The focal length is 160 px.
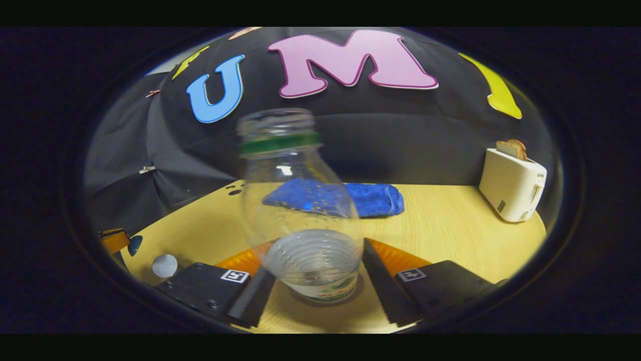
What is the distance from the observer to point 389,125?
0.314 metres

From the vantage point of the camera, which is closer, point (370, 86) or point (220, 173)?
point (370, 86)

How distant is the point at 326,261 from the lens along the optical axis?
0.081 meters

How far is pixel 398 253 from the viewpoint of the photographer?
0.096m

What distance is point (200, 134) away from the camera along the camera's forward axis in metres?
0.509

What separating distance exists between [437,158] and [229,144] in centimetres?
66.0

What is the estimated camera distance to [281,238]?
0.242 feet

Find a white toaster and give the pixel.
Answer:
[512,185]

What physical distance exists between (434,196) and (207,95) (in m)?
0.769

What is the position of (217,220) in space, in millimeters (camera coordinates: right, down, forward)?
(-297, 116, 382)

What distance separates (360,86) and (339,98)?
0.186 feet

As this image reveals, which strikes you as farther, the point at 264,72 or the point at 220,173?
the point at 220,173

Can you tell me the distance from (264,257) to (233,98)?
0.494 meters

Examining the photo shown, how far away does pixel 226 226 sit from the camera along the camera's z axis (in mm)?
347

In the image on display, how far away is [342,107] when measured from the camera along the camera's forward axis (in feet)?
1.049

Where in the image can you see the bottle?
(305,220)

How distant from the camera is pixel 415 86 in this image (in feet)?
0.752

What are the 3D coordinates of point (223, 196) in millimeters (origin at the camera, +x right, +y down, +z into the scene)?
(-390, 55, 557)

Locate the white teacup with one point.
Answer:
(164, 266)

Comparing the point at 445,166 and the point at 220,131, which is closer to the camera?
the point at 445,166
